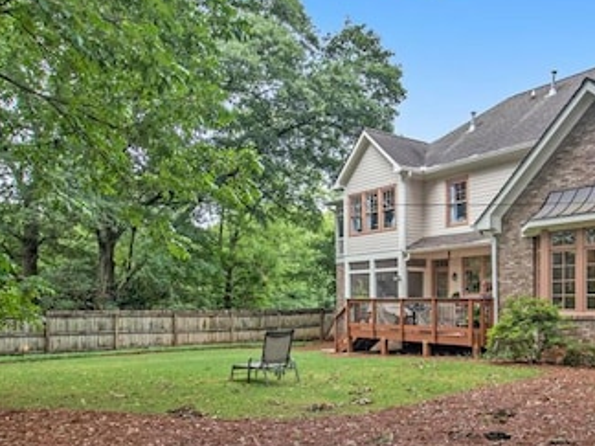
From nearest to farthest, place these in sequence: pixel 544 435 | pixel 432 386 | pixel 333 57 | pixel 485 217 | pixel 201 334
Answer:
pixel 544 435 < pixel 432 386 < pixel 485 217 < pixel 201 334 < pixel 333 57

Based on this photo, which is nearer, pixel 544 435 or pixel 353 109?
pixel 544 435

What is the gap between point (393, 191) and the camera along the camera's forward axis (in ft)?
63.0

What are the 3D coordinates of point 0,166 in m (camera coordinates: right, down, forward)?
(-8.88, -1.69, 18.30)

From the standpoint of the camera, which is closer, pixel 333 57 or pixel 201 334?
pixel 201 334

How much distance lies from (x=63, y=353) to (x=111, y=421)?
12.6m

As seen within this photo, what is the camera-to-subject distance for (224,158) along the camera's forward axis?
6392 mm

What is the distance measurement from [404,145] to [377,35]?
276 inches

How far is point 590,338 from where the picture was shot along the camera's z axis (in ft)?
36.9

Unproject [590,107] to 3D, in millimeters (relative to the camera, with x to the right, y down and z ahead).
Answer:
(6822, -2690, 12308)

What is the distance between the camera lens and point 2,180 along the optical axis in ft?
62.1

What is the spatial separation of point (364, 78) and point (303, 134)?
3.76 m

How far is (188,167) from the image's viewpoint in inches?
243

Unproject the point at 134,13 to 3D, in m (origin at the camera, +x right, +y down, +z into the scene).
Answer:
(-1.55, -2.04, 5.80)

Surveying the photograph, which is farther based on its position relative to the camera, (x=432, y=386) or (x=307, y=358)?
(x=307, y=358)

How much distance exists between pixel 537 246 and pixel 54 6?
37.3 feet

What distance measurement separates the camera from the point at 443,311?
14.2 meters

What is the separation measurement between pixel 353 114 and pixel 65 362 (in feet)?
45.0

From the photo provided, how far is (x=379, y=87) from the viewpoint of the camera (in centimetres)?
2417

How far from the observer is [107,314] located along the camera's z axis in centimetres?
1923

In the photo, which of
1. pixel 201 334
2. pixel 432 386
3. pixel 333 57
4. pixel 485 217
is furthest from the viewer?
pixel 333 57

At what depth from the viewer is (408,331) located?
14789mm

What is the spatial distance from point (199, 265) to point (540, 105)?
14.5m
